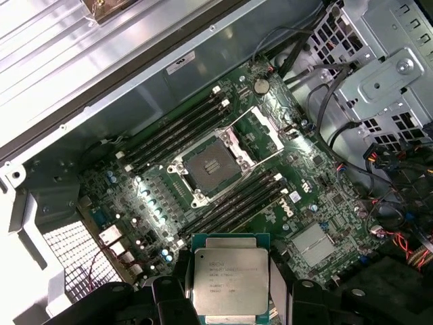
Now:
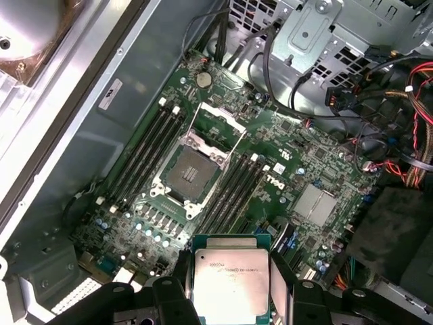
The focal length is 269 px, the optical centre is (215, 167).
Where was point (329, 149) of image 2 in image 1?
[347, 199]
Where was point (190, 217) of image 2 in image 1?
[195, 205]
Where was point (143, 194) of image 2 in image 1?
[161, 166]
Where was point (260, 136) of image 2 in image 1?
[290, 159]
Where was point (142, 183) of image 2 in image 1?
[164, 156]
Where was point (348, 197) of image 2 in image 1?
[346, 250]
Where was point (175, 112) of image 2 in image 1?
[224, 104]
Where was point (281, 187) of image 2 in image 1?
[289, 215]
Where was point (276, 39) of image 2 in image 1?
[348, 79]
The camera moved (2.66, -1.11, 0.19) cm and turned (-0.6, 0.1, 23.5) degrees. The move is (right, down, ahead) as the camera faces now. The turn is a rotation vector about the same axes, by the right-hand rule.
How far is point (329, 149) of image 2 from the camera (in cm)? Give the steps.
Match in image 1: (347, 199)
Lens distortion: small
Corrected for the turn = (347, 199) rotated by (0.6, -0.1, -23.5) degrees = (348, 141)
Shift in x = 348 - 329 = 19 px
Pixels from centre = 348 - 215 = 133 px
Depth = (focal length * move right - pixels from centre * move ahead) / shift = (269 * 2.66 - 133 * 0.19) / 19 = (715.54 - 25.27) / 19 = 690.27 / 19 = 36.3 cm
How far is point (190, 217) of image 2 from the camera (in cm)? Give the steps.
Match in image 1: (195, 205)
Lens distortion: small
Corrected for the turn = (195, 205) rotated by (0.6, -0.1, -23.5) degrees = (211, 207)
Shift in x = 211 - 190 = 21 px
Pixels from centre = 211 - 215 = -4 px
Depth = (focal length * move right - pixels from centre * move ahead) / shift = (269 * 2.66 - (-4) * 0.19) / 21 = (715.54 - (-0.76)) / 21 = 716.3 / 21 = 34.1 cm
